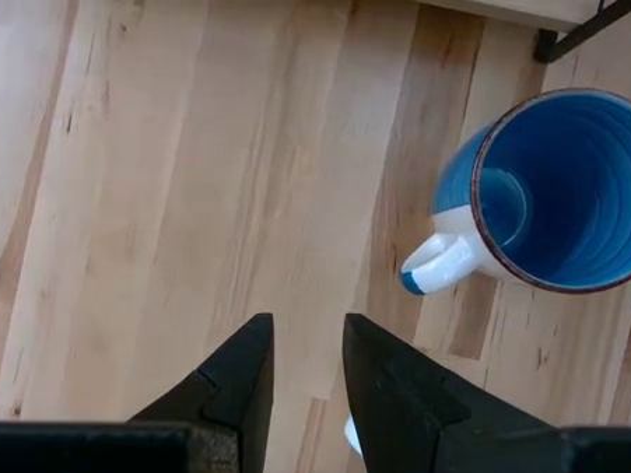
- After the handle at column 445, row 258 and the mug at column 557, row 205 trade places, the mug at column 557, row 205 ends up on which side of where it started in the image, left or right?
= left
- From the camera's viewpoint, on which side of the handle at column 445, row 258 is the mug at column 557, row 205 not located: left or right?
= left
